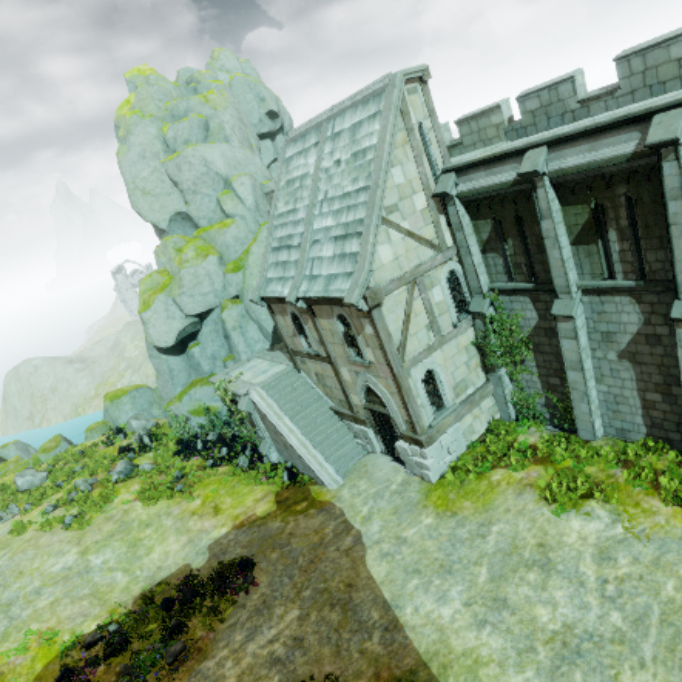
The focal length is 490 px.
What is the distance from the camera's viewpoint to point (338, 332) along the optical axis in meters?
19.0

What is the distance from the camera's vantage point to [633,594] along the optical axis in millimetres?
10863

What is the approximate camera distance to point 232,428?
101ft

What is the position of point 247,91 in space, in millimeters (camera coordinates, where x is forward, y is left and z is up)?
(45570, 7997, 22259)

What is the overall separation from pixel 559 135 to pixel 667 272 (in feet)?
15.5

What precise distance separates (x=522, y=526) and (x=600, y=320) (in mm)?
6812

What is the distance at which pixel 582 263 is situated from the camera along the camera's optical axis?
14.3 meters

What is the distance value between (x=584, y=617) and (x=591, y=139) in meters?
12.0

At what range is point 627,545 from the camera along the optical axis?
39.2 ft

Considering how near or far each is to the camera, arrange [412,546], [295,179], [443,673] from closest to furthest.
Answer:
[443,673]
[412,546]
[295,179]

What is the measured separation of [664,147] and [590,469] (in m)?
9.56

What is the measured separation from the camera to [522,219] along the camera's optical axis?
15.4m

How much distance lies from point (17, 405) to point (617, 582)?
83.0 m

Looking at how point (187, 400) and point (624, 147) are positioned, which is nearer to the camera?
point (624, 147)

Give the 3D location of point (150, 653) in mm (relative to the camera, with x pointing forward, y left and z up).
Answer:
(16202, 5805, -9733)

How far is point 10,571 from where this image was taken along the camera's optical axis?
2246cm

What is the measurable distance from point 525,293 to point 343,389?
8.53 meters

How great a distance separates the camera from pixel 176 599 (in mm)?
18071

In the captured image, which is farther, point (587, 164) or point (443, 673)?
point (587, 164)

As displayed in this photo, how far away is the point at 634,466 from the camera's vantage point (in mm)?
14125

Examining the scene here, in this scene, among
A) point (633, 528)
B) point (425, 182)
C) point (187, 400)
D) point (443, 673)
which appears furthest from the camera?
point (187, 400)

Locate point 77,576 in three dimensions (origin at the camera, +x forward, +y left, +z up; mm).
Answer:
(21126, 10301, -9383)

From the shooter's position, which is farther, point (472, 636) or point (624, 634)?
point (472, 636)
